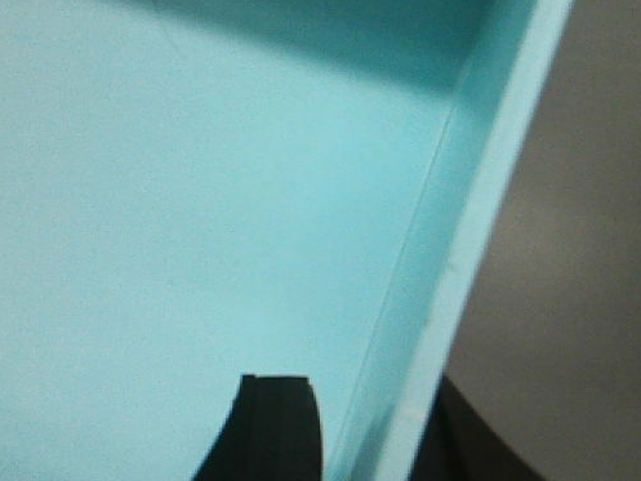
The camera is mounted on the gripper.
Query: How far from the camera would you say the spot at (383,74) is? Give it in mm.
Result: about 180 mm
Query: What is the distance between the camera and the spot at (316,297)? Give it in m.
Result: about 0.18 m
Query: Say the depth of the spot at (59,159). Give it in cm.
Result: about 19 cm
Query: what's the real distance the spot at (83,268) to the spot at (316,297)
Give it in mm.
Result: about 70 mm
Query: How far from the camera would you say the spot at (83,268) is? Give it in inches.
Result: about 8 in
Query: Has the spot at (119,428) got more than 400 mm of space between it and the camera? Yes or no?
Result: no
